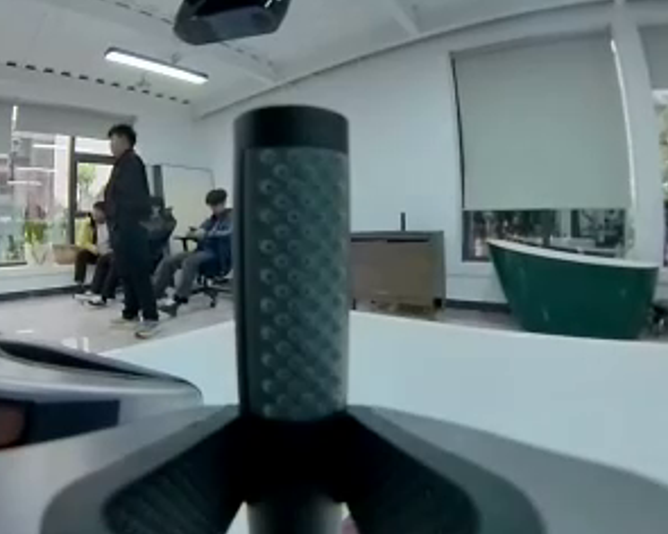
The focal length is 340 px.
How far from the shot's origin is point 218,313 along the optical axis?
3.024 m

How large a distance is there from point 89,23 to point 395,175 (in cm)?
338.9

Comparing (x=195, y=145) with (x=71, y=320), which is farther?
(x=195, y=145)

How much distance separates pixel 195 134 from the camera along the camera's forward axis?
4727 mm

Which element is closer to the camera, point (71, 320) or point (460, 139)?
point (71, 320)

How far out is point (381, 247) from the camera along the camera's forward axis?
293.8cm

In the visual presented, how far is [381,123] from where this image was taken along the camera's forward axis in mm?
3357

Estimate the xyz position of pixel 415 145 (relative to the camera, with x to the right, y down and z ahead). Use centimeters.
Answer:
(82.1, -118.4, 322.5)

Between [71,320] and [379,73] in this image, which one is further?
[379,73]

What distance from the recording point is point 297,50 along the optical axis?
11.013ft

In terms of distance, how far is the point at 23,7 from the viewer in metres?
1.754

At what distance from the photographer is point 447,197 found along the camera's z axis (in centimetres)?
315.6

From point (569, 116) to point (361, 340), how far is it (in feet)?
10.021

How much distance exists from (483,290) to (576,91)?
1969 mm

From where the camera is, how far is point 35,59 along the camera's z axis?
258.1 centimetres

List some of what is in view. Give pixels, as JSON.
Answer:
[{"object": "handle", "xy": [290, 263]}]

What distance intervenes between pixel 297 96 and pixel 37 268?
3.853 metres

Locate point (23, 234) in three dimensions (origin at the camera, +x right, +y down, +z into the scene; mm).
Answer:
(-3837, -338, 3265)
